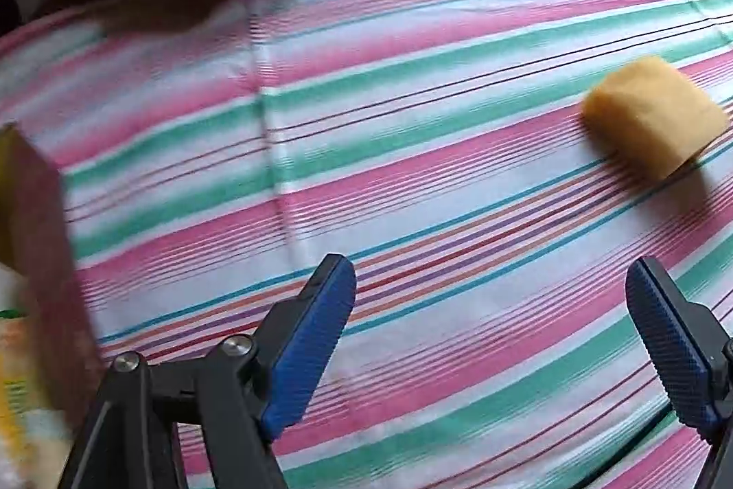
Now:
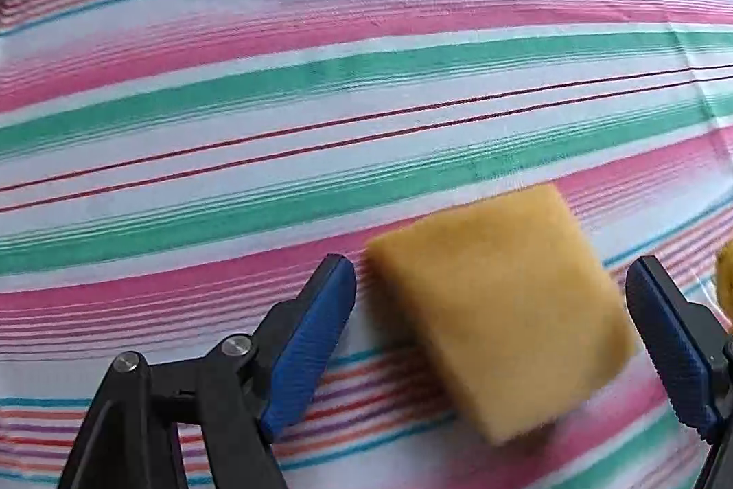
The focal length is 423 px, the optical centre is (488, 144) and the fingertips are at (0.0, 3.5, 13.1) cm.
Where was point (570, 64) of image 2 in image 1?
[640, 24]
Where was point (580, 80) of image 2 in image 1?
[648, 31]
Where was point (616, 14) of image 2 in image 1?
out of view
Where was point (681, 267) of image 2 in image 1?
out of view
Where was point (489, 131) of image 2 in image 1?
[614, 58]
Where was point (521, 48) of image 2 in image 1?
[613, 20]
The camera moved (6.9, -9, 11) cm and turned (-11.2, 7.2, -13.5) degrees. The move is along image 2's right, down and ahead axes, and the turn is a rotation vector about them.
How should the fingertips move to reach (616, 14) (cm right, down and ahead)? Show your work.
Same point in image 1: out of view, so can't triangulate
Depth by eye ≈ 21.5 cm
Right of the camera ≈ 6.9 cm
Down from the camera ≈ -7.0 cm
Offset = (right, down, depth) - fingertips = (6.9, -7.0, 21.5) - (0.0, 3.5, 13.1) = (6.9, -10.5, 8.4) cm
Would the fingertips close on that exact spot? no
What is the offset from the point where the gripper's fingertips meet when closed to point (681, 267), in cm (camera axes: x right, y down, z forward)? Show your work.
Same point in image 1: out of view, so can't triangulate
Depth by eye ≈ 17.8 cm
Right of the camera ≈ 9.0 cm
Down from the camera ≈ 5.8 cm
Offset = (right, down, depth) - fingertips = (9.0, 5.8, 17.8) - (0.0, 3.5, 13.1) = (9.0, 2.3, 4.7) cm
Would the fingertips close on that exact spot? no
